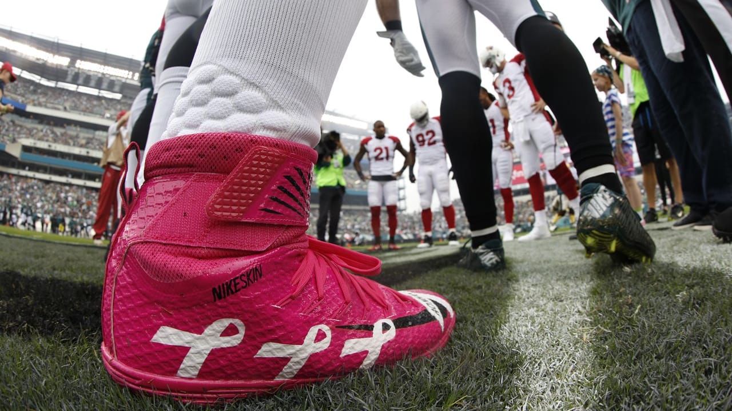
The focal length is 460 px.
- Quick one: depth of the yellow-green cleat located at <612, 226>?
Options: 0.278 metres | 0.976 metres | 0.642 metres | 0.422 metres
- 0.976 metres
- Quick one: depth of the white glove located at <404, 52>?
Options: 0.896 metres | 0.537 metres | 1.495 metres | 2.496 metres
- 1.495 metres
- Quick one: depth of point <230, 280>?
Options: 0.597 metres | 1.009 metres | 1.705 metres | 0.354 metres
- 0.597 metres
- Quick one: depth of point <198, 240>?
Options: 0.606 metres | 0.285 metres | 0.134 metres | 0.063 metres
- 0.606 metres
